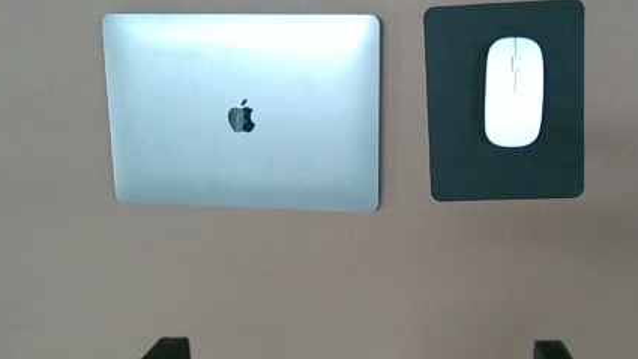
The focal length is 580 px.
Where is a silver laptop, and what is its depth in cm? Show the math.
Location: (240, 110)
Edge pixels: (111, 111), (379, 113)
Span in pixels = √((379 − 111)² + (113 − 111)²) = 268 px
True span ≈ 30.5 cm
Depth = focal length × true span / span in pixels = 580 × 30.5 / 268 = 66.0 cm
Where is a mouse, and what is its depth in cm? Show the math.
Location: (515, 57)
Edge pixels: (511, 147), (516, 37)
Span in pixels = √((516 − 511)² + (147 − 37)²) = 110 px
True span ≈ 11.3 cm
Depth = focal length × true span / span in pixels = 580 × 11.3 / 110 = 59.6 cm
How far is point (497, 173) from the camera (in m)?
0.633
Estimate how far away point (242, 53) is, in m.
0.625
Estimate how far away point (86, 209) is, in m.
0.683
